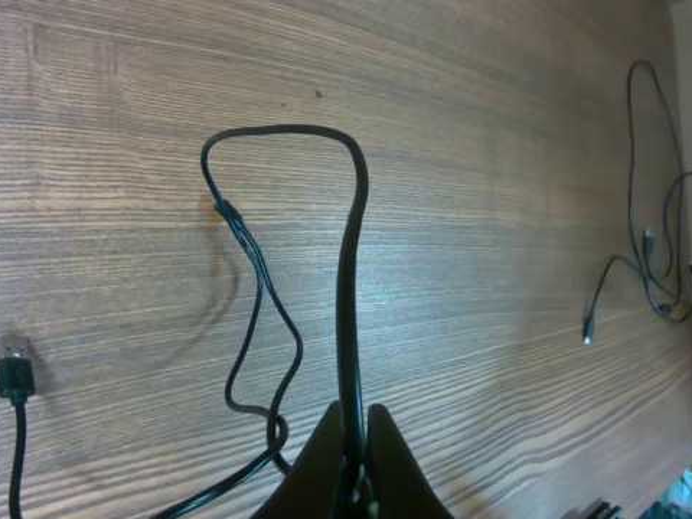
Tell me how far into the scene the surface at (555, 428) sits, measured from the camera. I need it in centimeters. 50.5 cm
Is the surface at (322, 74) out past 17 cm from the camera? yes
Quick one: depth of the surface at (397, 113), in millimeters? 385 mm
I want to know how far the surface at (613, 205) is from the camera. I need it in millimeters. 623 mm
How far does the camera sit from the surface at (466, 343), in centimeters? 42.2 cm
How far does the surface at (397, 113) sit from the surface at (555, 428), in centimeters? 38.1 cm
